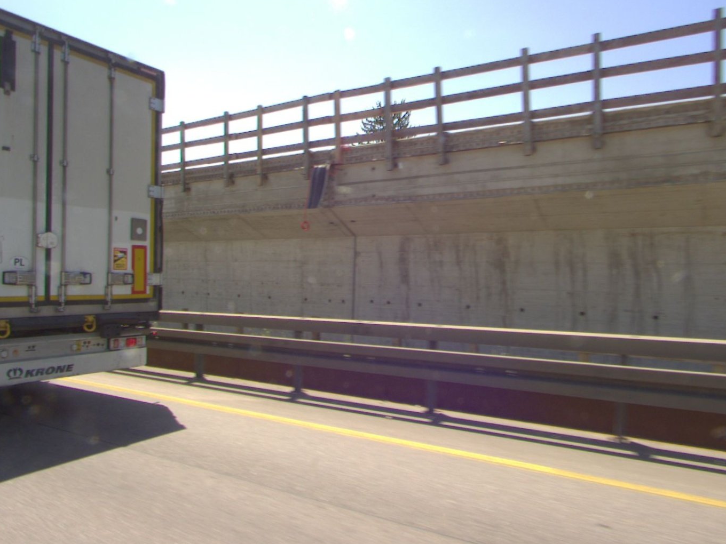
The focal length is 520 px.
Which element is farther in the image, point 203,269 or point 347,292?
point 203,269

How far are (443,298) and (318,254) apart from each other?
3416mm

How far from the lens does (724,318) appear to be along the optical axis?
8103 millimetres

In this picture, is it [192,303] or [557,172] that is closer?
[557,172]

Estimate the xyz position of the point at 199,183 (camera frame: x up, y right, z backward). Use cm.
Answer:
(215, -412, -1349)

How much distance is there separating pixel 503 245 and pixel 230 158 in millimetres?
6686

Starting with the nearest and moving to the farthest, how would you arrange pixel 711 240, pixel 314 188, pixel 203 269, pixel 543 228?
pixel 711 240
pixel 543 228
pixel 314 188
pixel 203 269

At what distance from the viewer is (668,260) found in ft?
28.0

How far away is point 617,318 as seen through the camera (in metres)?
8.99

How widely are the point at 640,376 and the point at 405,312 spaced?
4739 mm

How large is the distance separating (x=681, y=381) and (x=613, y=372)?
1065 millimetres

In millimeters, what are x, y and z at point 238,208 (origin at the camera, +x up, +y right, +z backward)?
(1451, -2970, -12737)

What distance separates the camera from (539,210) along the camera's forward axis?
9.10m

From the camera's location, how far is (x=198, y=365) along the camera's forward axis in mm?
8121

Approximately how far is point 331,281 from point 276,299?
186 centimetres

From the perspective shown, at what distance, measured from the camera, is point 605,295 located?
9090mm

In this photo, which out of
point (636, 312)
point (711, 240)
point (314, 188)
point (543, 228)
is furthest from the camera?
point (314, 188)

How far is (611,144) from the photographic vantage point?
803 cm

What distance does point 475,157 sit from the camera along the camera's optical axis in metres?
9.29

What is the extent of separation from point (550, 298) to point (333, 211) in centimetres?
476

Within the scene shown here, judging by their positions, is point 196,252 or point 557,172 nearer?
point 557,172

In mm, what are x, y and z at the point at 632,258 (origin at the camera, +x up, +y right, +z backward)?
(217, 4664, -8824)

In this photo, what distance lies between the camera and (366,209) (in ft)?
35.3
